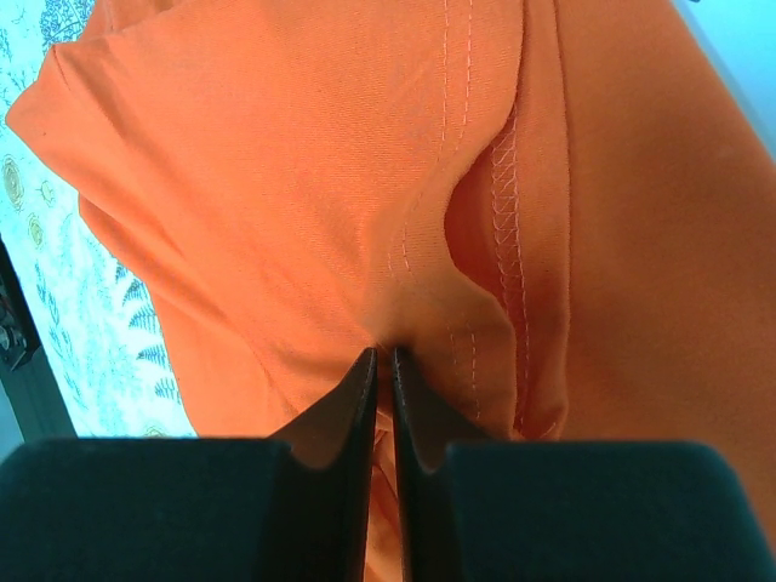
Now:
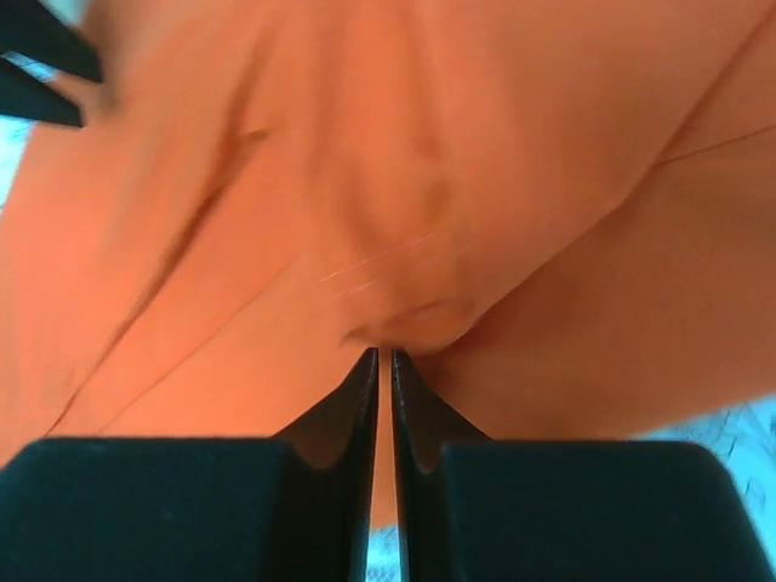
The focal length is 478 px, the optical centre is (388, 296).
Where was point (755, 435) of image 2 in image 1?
out of view
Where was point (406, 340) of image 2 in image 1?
moved
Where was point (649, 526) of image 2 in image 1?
on the gripper
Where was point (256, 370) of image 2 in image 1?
out of view
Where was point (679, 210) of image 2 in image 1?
out of view
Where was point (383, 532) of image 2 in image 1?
out of view
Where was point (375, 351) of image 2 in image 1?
on the gripper
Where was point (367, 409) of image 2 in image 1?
on the gripper
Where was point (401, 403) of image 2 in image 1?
on the gripper
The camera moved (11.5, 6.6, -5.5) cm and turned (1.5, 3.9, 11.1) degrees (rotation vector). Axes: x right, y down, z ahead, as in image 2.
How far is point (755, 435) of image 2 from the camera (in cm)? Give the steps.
Match in image 1: out of view, so can't triangulate
Estimated depth: about 11.5 cm
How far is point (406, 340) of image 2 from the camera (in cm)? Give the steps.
Match in image 1: it moved, so can't triangulate
Estimated depth: about 14.1 cm
